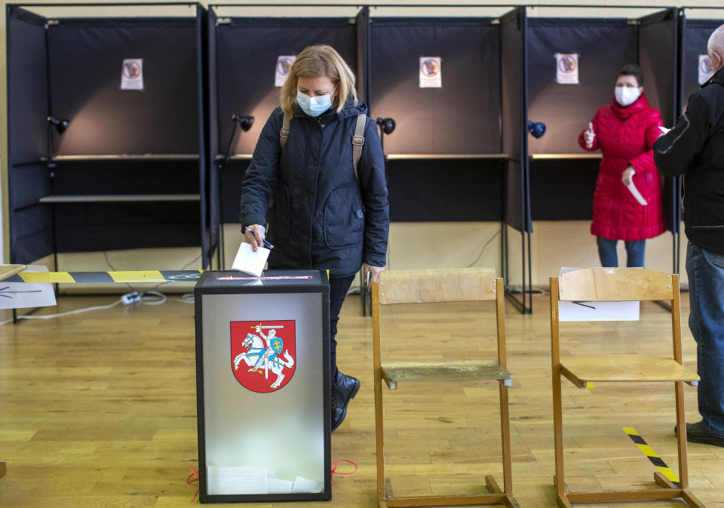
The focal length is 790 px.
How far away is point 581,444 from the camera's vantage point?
114 inches

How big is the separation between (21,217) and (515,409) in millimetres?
3346

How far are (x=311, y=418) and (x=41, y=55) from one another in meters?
3.88

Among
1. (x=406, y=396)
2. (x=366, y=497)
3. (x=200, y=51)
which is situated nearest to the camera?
(x=366, y=497)

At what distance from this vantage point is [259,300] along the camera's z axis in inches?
92.4

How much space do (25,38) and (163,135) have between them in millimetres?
1033

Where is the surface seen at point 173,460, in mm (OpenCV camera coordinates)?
(-666, 731, 2779)

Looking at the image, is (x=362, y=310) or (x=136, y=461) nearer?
(x=136, y=461)

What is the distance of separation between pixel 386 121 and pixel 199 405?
9.83ft

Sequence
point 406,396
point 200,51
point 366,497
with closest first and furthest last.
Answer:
point 366,497 < point 406,396 < point 200,51

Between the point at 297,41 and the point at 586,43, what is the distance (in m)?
1.98

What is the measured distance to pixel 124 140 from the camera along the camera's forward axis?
17.7 ft

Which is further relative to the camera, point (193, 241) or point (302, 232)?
point (193, 241)

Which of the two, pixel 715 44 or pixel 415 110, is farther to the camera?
pixel 415 110

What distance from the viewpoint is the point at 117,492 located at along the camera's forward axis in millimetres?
2520

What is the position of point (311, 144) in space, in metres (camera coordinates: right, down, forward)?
(-0.17, -0.37, 2.65)

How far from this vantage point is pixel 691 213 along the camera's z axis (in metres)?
2.76

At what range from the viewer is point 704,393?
9.23 feet

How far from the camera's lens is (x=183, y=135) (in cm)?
539

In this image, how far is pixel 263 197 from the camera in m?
2.73

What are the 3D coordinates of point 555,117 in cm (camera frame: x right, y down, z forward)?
(134, -95, 546)

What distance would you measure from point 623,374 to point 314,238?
108 centimetres

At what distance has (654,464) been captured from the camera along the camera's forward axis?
107 inches
